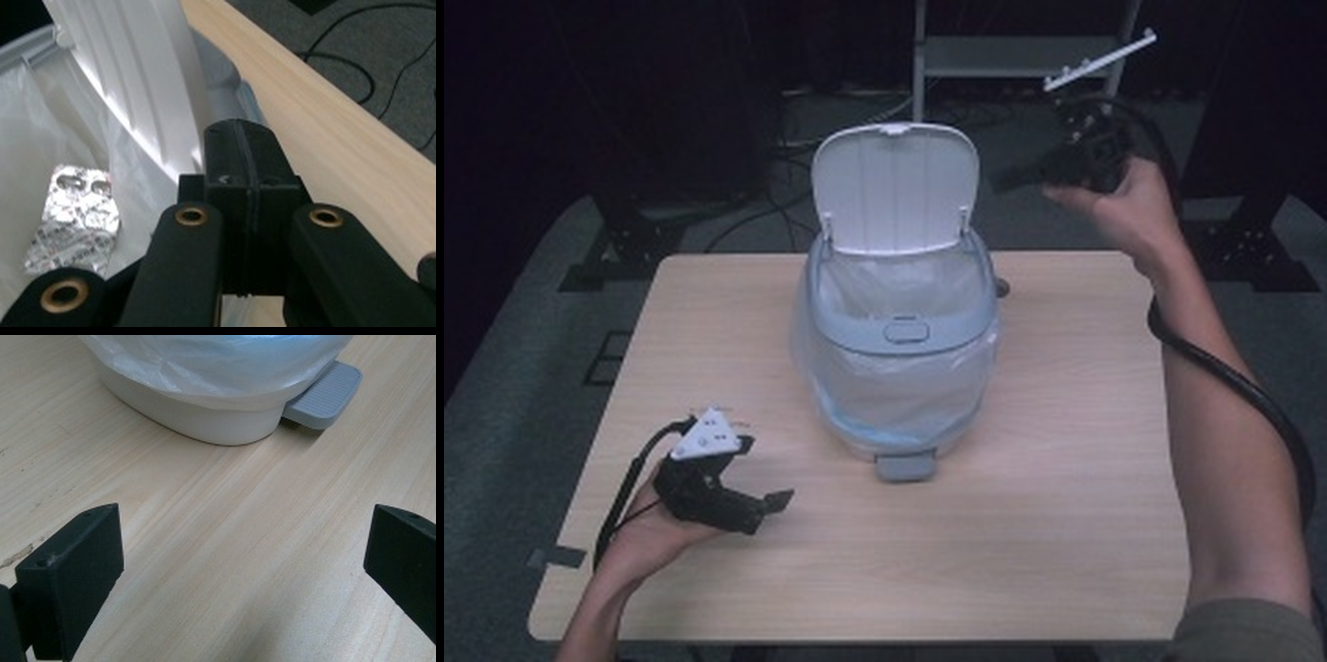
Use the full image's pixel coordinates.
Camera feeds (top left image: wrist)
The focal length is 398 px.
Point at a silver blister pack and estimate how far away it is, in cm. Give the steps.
Pixel: (77, 219)
Opposite edges: (43, 214), (115, 238)
Size in pixels = sqrt((115 - 43)^2 + (238 - 214)^2) = 76 px
True size ≈ 5.8 cm
Distance from the camera = focal length * true size / size in pixels = 398 * 5.8 / 76 = 30.4 cm
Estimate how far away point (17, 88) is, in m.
0.252
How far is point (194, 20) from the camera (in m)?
0.604
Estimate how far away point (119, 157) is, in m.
0.255
